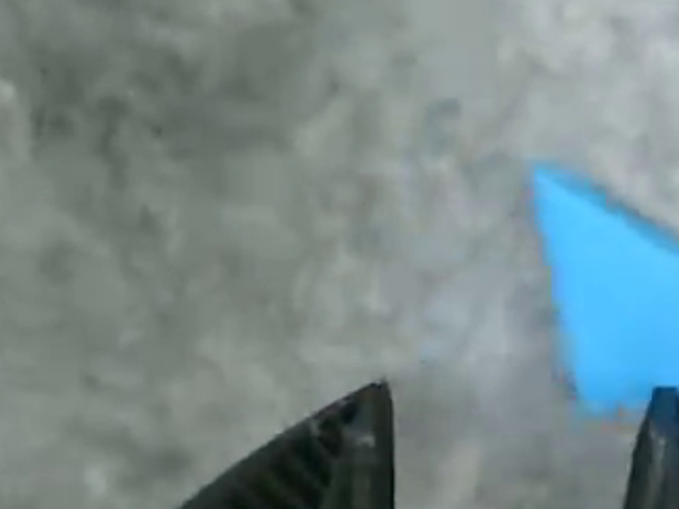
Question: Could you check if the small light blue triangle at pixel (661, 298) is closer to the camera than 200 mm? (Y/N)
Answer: Y.

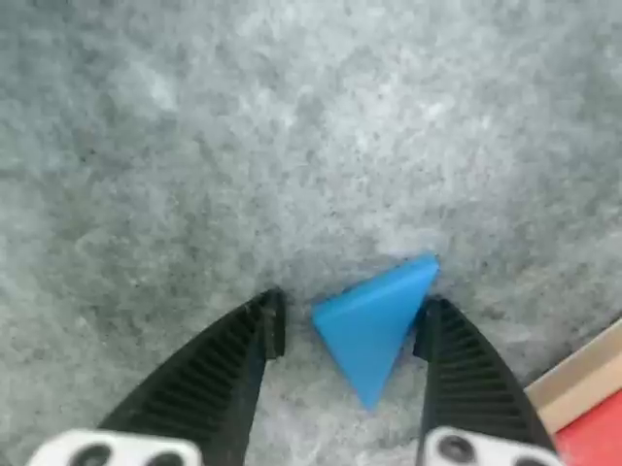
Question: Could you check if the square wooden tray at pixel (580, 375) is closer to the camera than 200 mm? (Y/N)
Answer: Y.

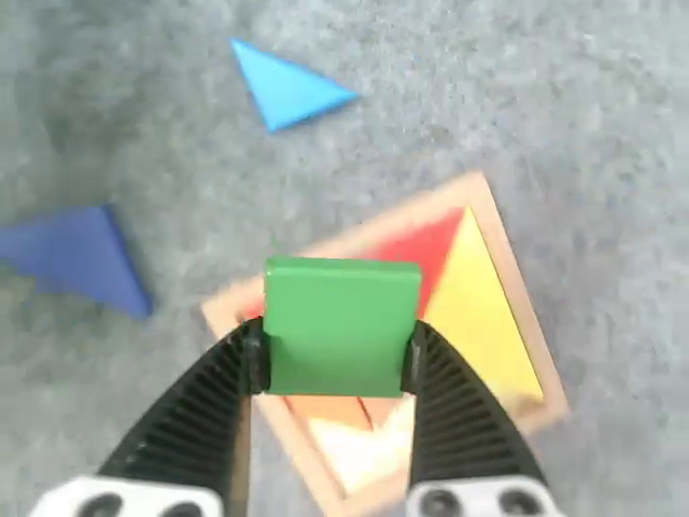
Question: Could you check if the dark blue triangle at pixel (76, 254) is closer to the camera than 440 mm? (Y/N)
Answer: Y.

